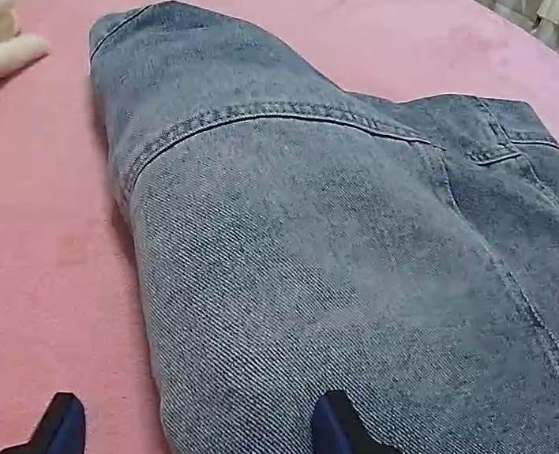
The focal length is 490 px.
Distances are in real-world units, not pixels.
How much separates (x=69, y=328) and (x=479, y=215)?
0.653ft

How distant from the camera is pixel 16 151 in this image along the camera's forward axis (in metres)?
0.267

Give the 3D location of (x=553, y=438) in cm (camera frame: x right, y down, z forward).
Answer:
(9.5, 6.5, 13.3)

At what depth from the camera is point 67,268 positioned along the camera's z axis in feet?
0.661

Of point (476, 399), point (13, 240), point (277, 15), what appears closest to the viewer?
point (476, 399)

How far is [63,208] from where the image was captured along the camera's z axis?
231mm

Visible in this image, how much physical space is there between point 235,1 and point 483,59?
302 mm

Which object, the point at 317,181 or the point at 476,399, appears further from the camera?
the point at 317,181

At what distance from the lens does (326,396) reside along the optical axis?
11.2 cm

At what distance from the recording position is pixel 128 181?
0.667 ft

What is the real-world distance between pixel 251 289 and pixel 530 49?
67.3 cm

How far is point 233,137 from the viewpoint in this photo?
0.193m

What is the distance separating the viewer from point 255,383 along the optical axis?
12.7 cm

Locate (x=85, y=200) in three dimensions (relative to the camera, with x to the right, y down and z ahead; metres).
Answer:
(-0.099, -0.015, 0.237)

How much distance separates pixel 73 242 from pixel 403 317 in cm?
15.1

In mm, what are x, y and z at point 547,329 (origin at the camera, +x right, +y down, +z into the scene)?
(109, 37, 172)

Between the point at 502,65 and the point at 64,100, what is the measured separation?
0.481 m

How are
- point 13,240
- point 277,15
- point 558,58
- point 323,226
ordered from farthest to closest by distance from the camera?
point 558,58, point 277,15, point 13,240, point 323,226

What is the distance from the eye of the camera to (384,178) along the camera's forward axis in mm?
198

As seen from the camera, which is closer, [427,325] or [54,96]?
[427,325]

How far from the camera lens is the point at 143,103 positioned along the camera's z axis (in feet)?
0.734

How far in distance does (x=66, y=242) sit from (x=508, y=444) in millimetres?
201

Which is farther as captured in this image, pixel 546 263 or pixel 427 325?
pixel 546 263
